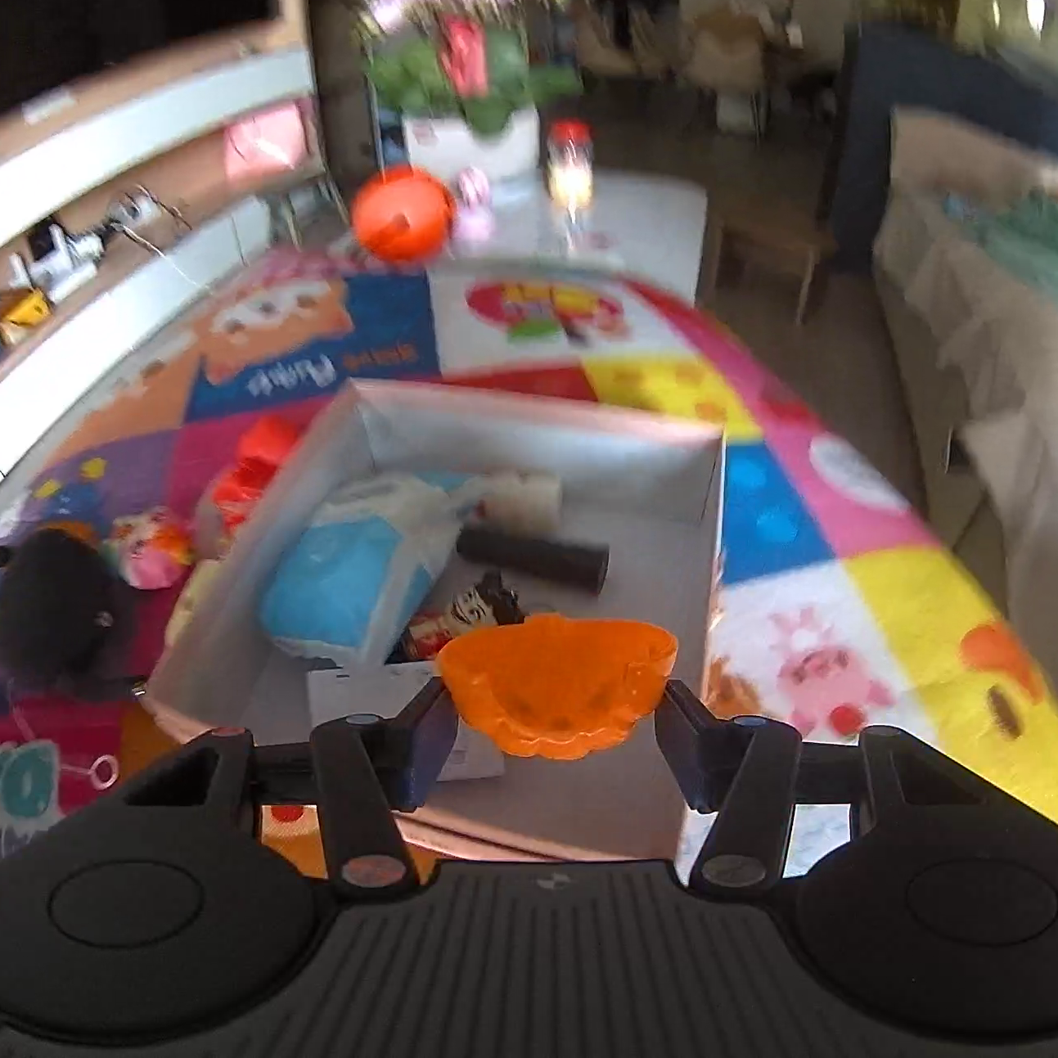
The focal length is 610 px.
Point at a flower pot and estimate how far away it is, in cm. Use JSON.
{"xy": [469, 126], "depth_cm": 84.6}
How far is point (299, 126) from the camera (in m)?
1.750
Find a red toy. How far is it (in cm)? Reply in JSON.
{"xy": [252, 465], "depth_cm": 29.4}
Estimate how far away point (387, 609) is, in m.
0.231
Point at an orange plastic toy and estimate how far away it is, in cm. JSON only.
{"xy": [559, 695], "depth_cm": 12.3}
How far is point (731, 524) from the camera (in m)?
0.318
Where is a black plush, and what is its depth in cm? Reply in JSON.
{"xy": [51, 605], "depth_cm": 22.4}
